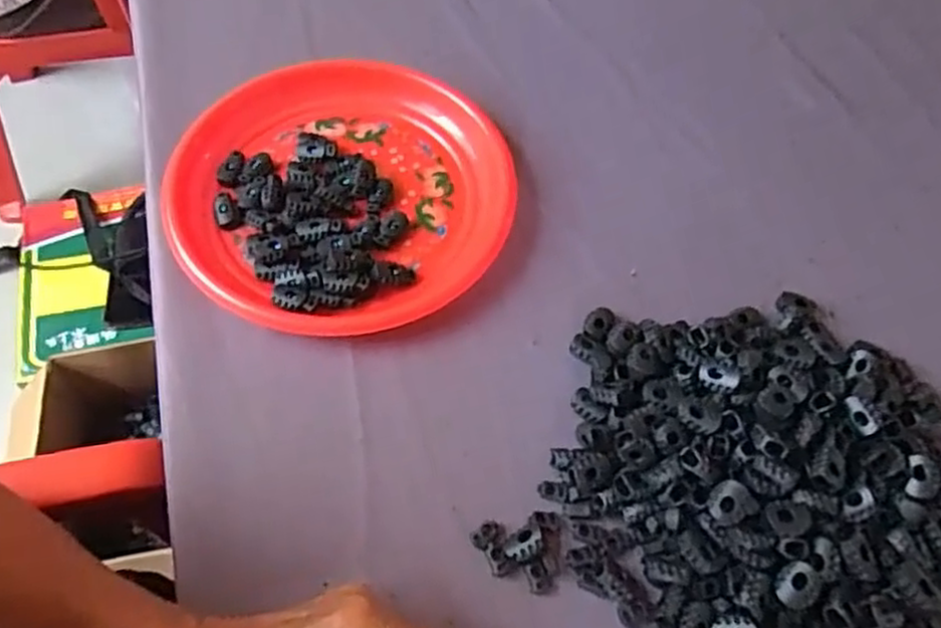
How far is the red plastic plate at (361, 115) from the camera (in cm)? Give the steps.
Edge pixels: (159, 198), (517, 198)
Physical size ≈ 23.9 cm
Size in the image = 517 - 159 = 358 px
Focal length ≈ 730 px
Distance from the camera = focal length × physical size / size in the image = 730 × 23.9 / 358 = 48.7 cm
